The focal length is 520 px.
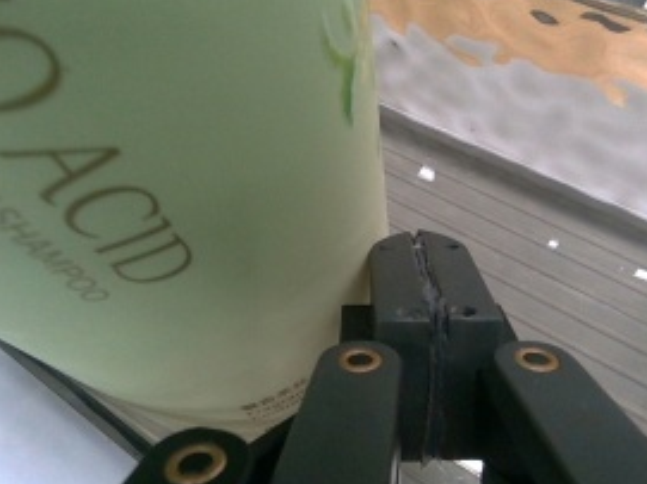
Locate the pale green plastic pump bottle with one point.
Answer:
(101, 175)

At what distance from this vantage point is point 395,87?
21.3 centimetres

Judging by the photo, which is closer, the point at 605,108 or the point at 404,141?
the point at 605,108

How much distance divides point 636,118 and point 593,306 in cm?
6.3

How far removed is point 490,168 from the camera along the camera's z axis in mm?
201

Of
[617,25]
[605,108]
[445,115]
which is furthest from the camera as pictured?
[445,115]

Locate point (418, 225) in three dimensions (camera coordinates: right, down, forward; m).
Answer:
(0.036, -0.006, 0.193)

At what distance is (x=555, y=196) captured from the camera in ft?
0.625

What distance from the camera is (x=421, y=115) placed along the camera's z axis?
214 millimetres

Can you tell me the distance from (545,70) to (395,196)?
0.070 metres

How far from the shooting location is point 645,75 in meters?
0.141

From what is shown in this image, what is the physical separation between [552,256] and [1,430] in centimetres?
19.5

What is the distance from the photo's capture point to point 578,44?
5.75 inches

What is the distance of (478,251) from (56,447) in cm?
15.4

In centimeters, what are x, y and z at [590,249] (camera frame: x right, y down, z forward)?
(9.6, 0.3, 17.8)

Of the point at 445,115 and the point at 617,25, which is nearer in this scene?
the point at 617,25

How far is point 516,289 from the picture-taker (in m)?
0.175

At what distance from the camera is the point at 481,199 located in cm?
19.5
